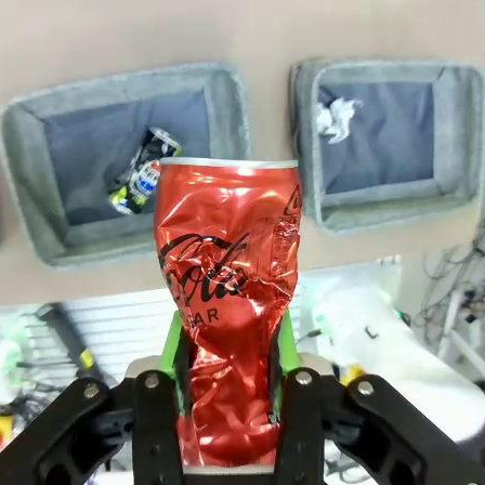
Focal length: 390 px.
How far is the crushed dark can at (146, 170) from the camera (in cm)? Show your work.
Physical size: about 11.6 cm
Endpoints: (119, 213), (169, 134)
Apparent size = sqrt((169 - 119)^2 + (213 - 134)^2) = 93 px
Depth = focal length * physical size / apparent size = 390 * 11.6 / 93 = 48.6 cm
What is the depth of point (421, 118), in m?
0.53
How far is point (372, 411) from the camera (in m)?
0.09
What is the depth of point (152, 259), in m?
0.57
